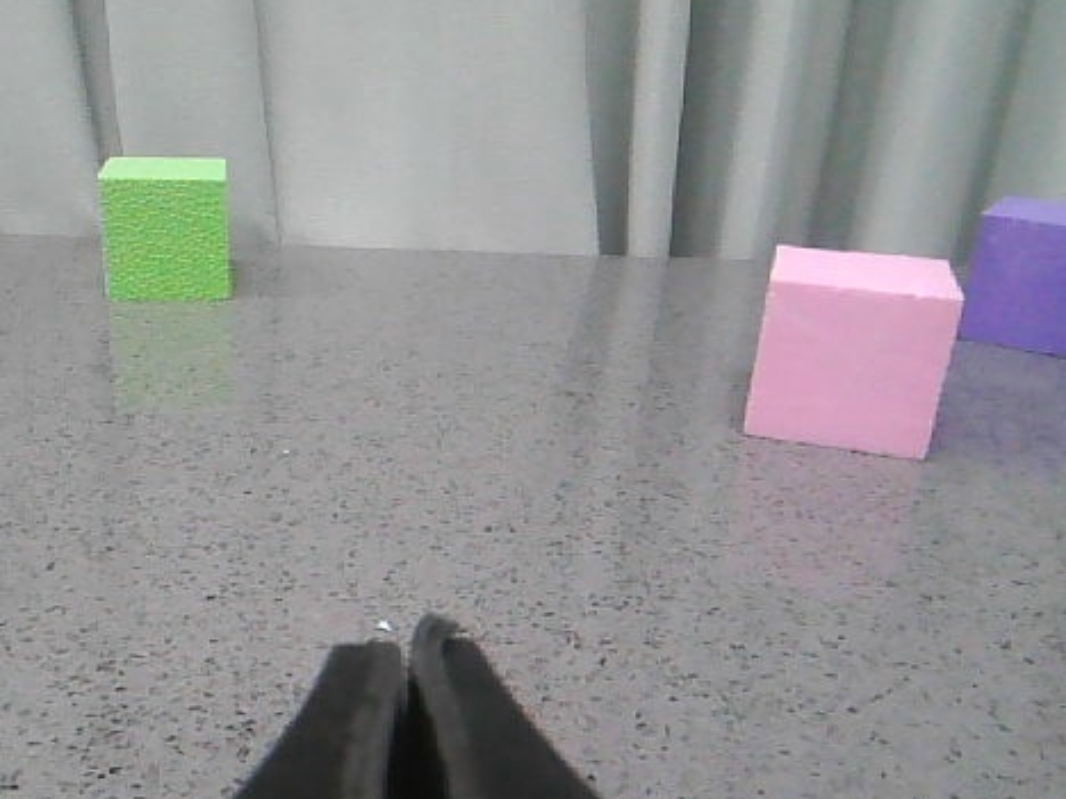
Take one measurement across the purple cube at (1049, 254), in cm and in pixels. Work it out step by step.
Physical size ~ 7.5 cm
Endpoints: (1031, 352), (1060, 200)
Size in the image = sqrt((1060 - 1031)**2 + (352 - 200)**2) = 155 px
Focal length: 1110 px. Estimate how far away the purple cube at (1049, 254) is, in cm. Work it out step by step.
Distance = focal length * physical size / size in the image = 1110 * 7.5 / 155 = 53.7 cm
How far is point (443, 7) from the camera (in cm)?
63.5
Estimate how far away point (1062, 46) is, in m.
0.662
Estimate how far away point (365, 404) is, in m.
0.435
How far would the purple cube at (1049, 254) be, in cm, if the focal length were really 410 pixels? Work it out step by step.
Distance = focal length * physical size / size in the image = 410 * 7.5 / 155 = 19.8 cm
